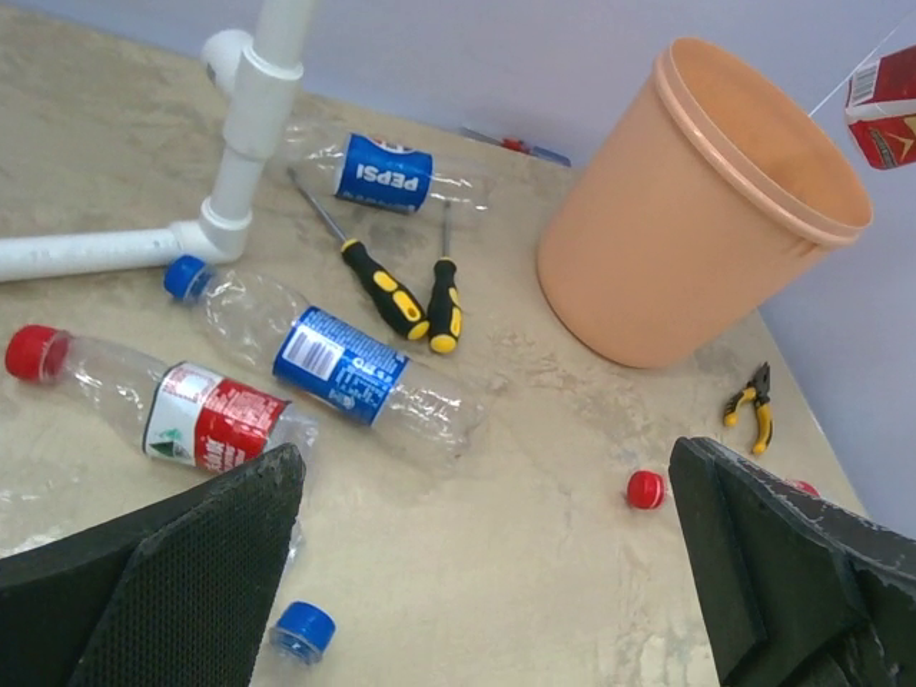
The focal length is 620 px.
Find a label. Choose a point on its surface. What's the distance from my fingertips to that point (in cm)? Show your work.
Where the fingertips would meet: at (498, 448), depth ≈ 14.8 cm
Label: at (332, 361), depth ≈ 40.7 cm
Forward = object depth − fingertip depth = 40.7 − 14.8 = 25.9 cm
Right of the fingertips ≈ -12.2 cm
Down from the fingertips ≈ -1.4 cm
Total distance = √(forward² + right² + down²) = √(25.9² + (-12.2)² + (-1.4)²) = 28.7 cm
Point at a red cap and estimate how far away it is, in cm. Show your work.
Location: (37, 347)
Edge pixels: (29, 382), (43, 325)
Apparent size = √((43 − 29)² + (382 − 325)²) = 59 px
Real size ≈ 3.3 cm
Depth = focal length × real size / apparent size = 620 × 3.3 / 59 = 34.7 cm
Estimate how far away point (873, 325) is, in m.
0.787
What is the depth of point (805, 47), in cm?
79.1
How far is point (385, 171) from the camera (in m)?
0.538
